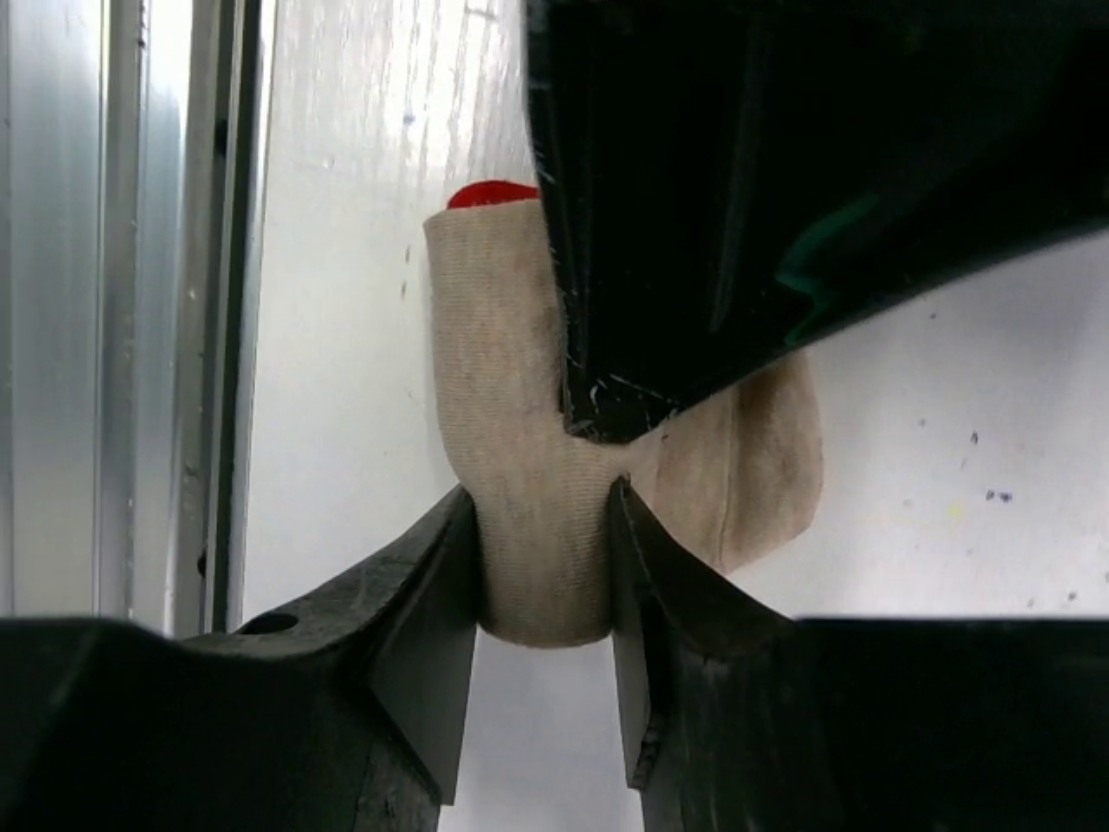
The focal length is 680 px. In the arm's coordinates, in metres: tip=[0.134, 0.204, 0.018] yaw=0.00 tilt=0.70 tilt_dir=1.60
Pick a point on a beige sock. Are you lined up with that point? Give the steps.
Beige sock: pixel (730, 475)
Spot straight below the gripper: (544, 497)
Offset right in the image ≈ 0.042 m
Offset up in the image ≈ 0.004 m
Image right, in the arm's axes = (cos(yaw), sin(yaw)) = (cos(0.00), sin(0.00)) = (1.000, 0.000)
Image up, in the arm's axes = (-sin(yaw), cos(yaw)) = (0.000, 1.000)
Move = offset right × image right + offset up × image up = 0.042 × (1.000, 0.000) + 0.004 × (0.000, 1.000) = (0.042, 0.004) m
Target = tip + move = (0.134, 0.204) + (0.042, 0.004) = (0.176, 0.208) m
Length of the move = √(0.042² + 0.004²) = 0.042 m
Lined up (within 0.02 m)? 0.042 ≥ 0.02, so no
